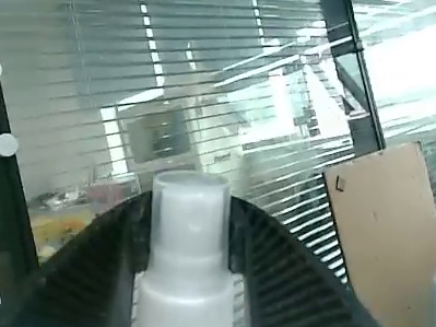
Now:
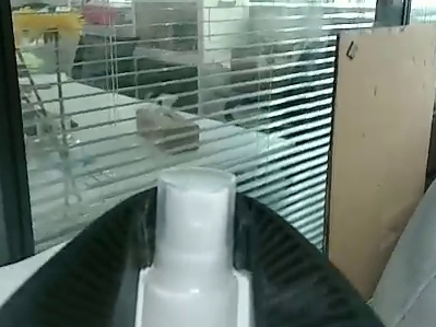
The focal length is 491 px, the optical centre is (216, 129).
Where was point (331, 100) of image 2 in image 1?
[335, 232]
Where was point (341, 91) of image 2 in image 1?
[341, 223]
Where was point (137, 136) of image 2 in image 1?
hidden
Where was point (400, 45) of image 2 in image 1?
[383, 167]
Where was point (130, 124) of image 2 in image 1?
hidden
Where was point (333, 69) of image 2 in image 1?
[328, 203]
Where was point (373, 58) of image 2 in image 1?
[361, 184]
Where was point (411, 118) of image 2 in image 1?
[418, 230]
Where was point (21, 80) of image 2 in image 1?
hidden
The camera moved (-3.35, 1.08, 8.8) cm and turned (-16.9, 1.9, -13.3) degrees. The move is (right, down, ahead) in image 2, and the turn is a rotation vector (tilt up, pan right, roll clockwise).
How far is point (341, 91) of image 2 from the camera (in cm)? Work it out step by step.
Match in image 1: (341, 223)
Lens distortion: small
Without the rotation = (341, 223) rotated by (16.9, -1.9, 13.3) degrees = (314, 102)
Disparity in x = 314 − 341 = -27 px
Pixels from centre = 314 − 216 = 98 px
Depth = (focal length × move right − pixels from centre × move ahead) ÷ disparity = (491 × (-3.35) − 98 × 8.8) ÷ (-27) = (-1644.85 − 862.4) ÷ (-27) = -2507.25 ÷ (-27) = 92.9 cm
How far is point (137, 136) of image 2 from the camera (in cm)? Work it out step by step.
Match in image 1: hidden, so can't triangulate
Depth ≈ 72.3 cm
